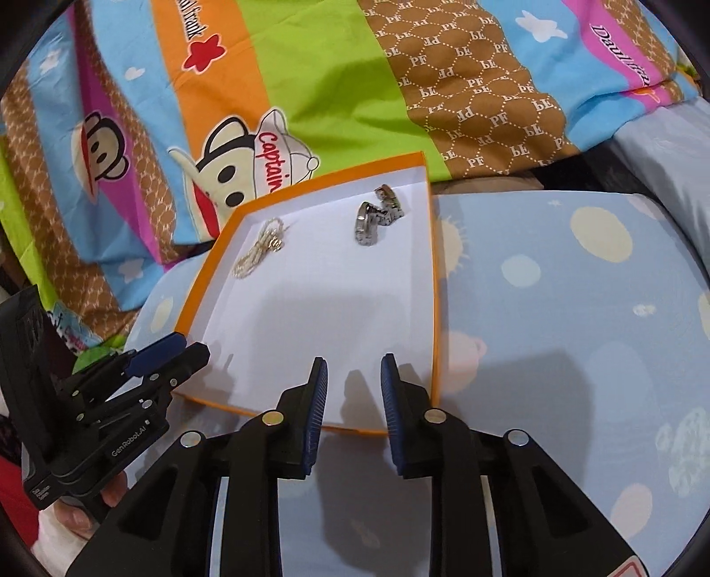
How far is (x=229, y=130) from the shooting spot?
0.282 meters

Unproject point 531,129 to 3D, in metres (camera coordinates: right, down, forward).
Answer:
(0.155, -0.150, 0.172)

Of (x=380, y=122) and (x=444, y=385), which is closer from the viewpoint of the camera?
(x=444, y=385)

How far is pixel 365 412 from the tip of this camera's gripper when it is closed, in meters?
0.023

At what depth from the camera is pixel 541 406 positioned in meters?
0.100

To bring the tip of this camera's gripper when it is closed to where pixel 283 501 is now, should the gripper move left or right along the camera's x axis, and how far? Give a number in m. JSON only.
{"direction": "left", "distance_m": 0.042}

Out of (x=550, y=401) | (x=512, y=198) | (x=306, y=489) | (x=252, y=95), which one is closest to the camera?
(x=550, y=401)

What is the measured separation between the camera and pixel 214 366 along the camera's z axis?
19.5cm

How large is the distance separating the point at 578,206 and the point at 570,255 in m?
0.054

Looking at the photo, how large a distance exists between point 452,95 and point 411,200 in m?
0.140

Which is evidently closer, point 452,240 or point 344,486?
point 344,486

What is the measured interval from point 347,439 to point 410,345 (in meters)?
0.061

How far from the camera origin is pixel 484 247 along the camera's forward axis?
16.2 centimetres

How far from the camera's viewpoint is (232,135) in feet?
0.939

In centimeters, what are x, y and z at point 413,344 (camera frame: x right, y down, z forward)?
(3.1, 2.5, 14.6)

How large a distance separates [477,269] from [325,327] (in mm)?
103

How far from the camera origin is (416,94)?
0.756 feet

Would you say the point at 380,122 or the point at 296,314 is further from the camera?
the point at 380,122

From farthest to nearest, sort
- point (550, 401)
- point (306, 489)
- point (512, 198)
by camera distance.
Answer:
point (512, 198) > point (306, 489) > point (550, 401)

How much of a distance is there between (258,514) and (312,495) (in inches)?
3.67

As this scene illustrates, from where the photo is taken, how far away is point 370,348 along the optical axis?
15.5 centimetres

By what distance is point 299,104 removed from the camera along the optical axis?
0.254 meters

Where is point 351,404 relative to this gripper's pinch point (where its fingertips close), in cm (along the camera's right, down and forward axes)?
(-0.4, 2.0, 1.1)

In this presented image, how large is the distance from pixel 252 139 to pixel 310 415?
34.2cm

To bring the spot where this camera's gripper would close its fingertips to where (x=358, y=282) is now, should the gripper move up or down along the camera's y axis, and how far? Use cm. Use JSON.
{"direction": "up", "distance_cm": 4.8}

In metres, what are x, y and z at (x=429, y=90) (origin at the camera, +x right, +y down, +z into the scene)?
(0.078, -0.222, 0.224)

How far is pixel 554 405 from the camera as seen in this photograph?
97 mm
